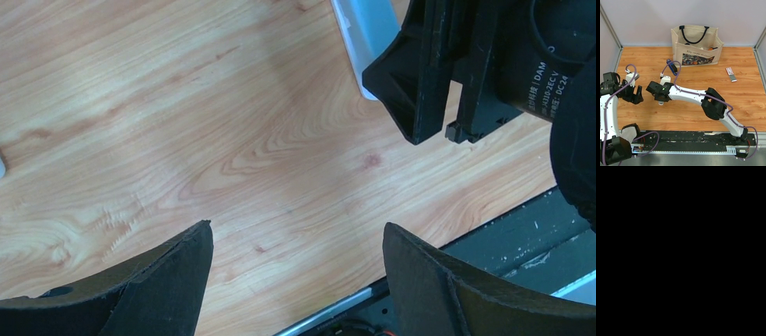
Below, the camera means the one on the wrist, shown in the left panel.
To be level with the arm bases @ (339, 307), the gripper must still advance 4.1 cm.
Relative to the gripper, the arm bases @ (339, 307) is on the right.
